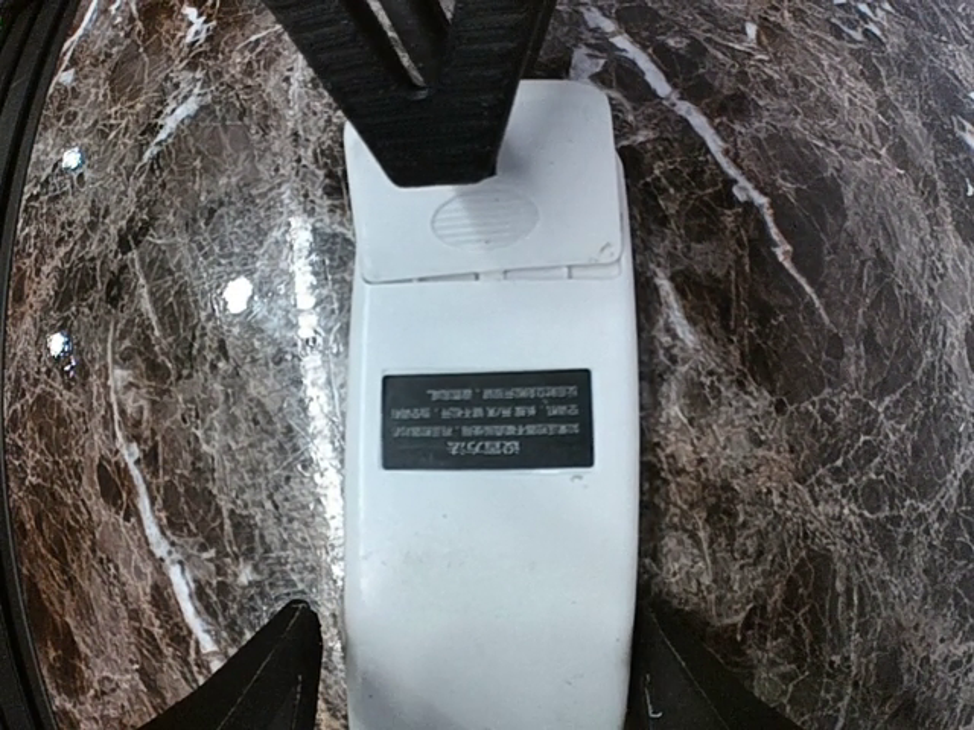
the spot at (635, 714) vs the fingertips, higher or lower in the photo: lower
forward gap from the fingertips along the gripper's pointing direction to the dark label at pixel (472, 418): 0.6 in
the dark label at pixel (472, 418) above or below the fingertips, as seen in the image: above
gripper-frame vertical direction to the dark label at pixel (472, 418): up
